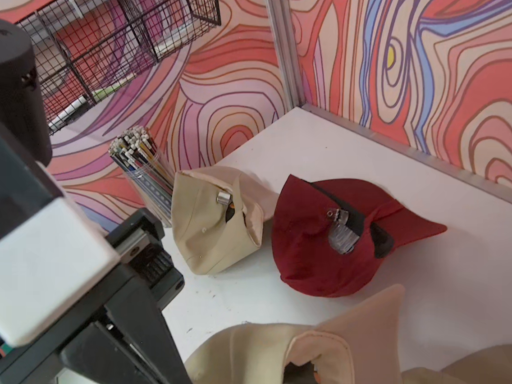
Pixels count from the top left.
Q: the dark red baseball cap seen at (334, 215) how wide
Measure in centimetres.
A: 18.9
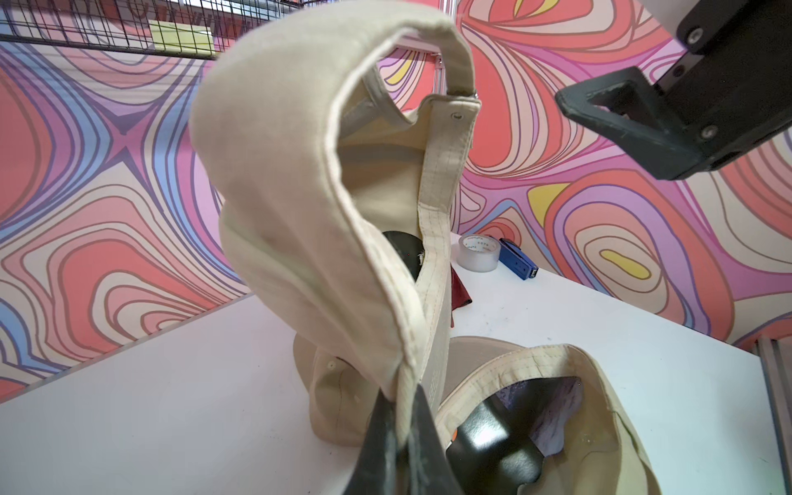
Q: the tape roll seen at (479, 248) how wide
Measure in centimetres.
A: 9.0
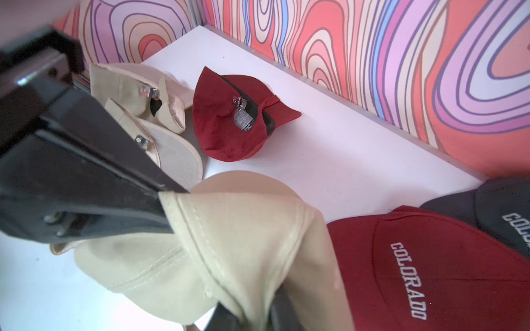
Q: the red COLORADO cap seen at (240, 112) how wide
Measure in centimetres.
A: 17.8
